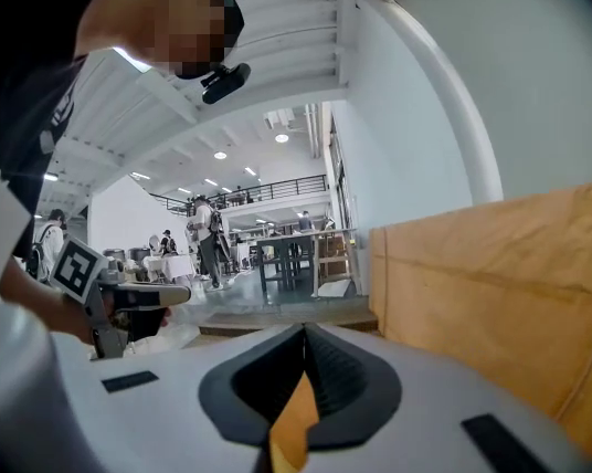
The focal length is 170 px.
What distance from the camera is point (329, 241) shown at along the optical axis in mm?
2845

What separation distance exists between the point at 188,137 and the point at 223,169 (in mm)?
4589

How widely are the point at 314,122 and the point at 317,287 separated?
550.2 centimetres

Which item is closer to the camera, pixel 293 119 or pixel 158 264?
pixel 158 264

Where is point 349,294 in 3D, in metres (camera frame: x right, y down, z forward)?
(0.611, 0.664, 1.774)

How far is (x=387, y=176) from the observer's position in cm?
114.9

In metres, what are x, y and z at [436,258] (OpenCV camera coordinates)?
(0.614, 0.091, 0.585)

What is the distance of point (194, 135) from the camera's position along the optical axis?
1.935 metres

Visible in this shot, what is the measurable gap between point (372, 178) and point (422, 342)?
4.601 ft

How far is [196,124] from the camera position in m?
1.780

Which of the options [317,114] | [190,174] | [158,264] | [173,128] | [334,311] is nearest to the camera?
[334,311]

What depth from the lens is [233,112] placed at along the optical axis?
1708 millimetres

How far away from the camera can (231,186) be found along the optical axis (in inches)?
250.69

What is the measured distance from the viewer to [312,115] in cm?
468.0

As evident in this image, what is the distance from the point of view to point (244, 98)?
5.495 ft

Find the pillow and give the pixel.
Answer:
[292,429]

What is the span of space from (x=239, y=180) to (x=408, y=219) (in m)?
6.514

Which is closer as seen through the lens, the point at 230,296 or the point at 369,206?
the point at 369,206
